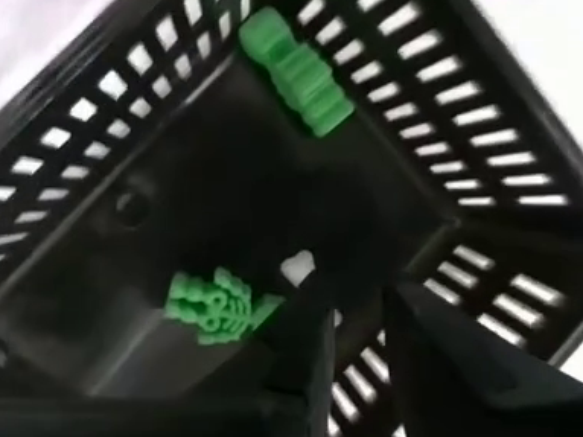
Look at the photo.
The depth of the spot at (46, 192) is 108 mm.
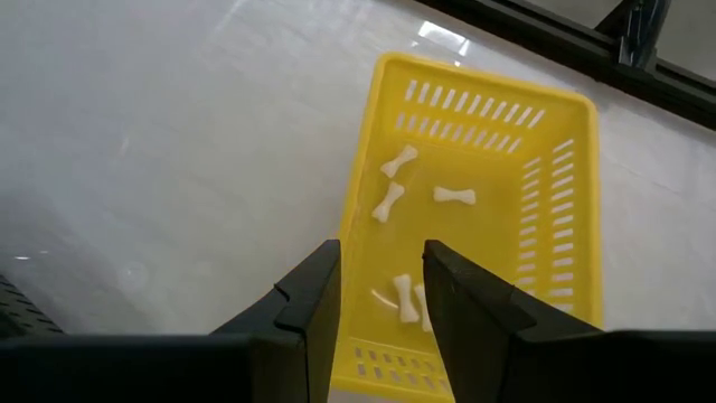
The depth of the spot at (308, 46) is 248 mm.
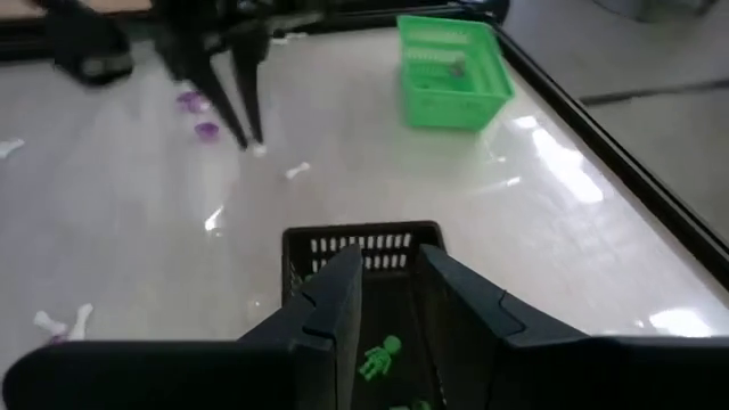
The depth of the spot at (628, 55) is 2259 mm.
